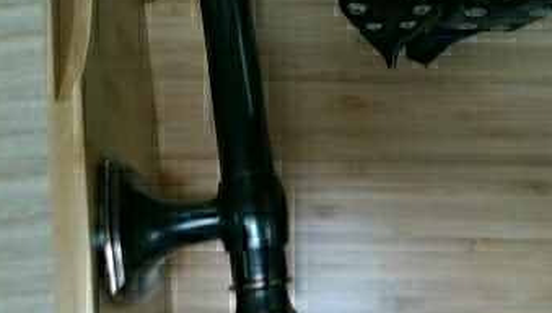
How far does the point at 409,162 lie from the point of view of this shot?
Somewhere near 0.258 meters.

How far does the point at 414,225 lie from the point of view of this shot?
Somewhere near 0.251 meters.

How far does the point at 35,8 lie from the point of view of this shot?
Somewhere near 0.290 meters.

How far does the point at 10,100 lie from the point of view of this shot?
Somewhere near 0.279 meters.

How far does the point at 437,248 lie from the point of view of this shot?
Somewhere near 0.248 meters.

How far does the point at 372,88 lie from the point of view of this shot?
Somewhere near 0.268 meters.

